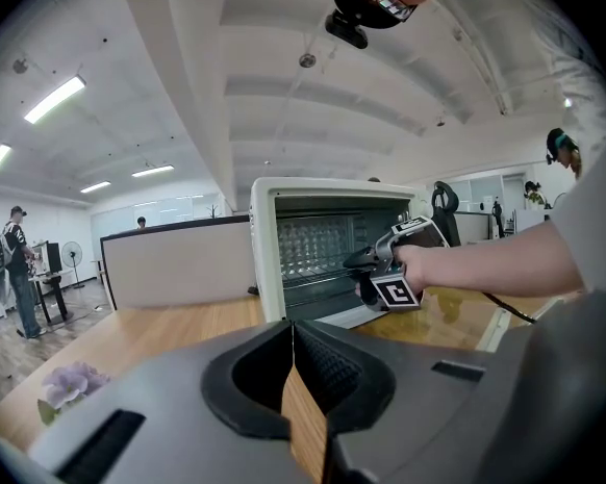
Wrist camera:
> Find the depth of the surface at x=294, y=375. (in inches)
The surface at x=294, y=375 sits about 6.9 inches away.
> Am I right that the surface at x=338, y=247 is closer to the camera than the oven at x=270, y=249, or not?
No.
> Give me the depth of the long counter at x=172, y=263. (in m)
It's roughly 0.387 metres from the lens.
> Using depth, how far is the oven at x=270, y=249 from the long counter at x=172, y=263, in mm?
Best guess: 395 millimetres.
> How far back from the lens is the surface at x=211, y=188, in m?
I'd estimate 4.072 metres.
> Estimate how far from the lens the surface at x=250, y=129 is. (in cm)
Approximately 323.7 centimetres.
